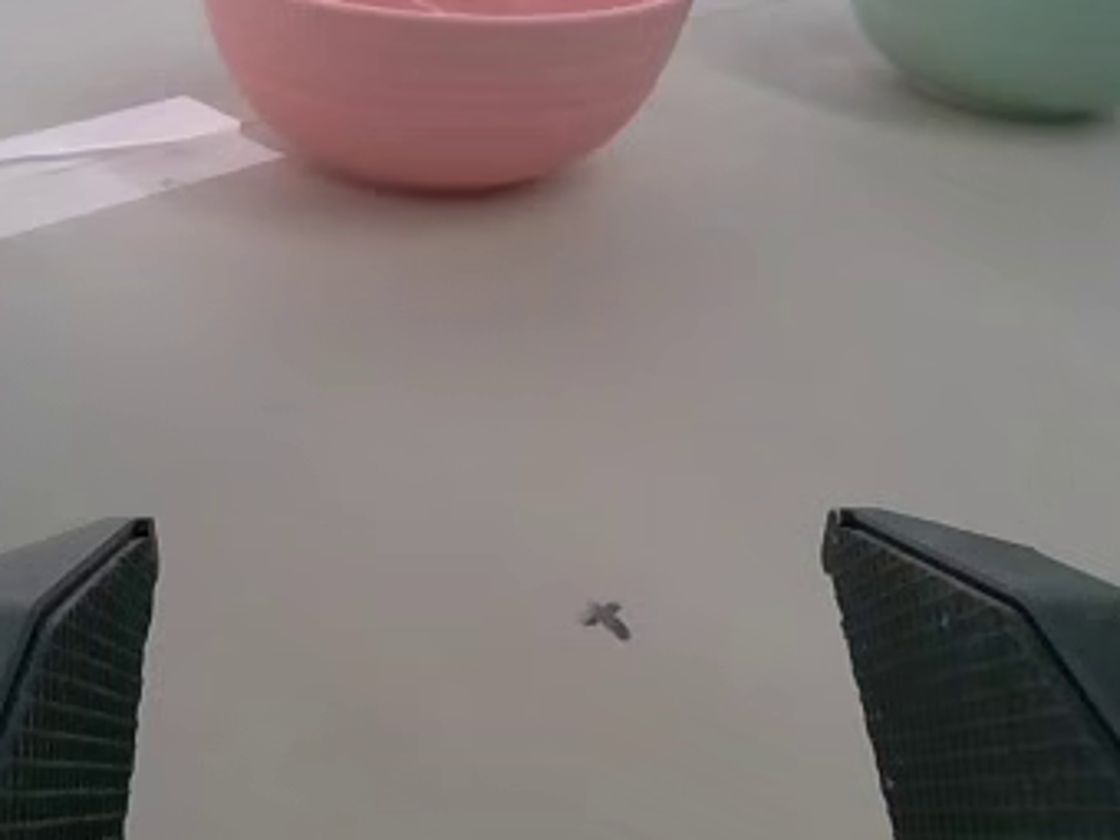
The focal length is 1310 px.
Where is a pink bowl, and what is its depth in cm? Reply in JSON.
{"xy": [423, 41], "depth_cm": 31.9}
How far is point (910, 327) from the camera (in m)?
0.319
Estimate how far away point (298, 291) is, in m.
0.317
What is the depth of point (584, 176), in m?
0.390
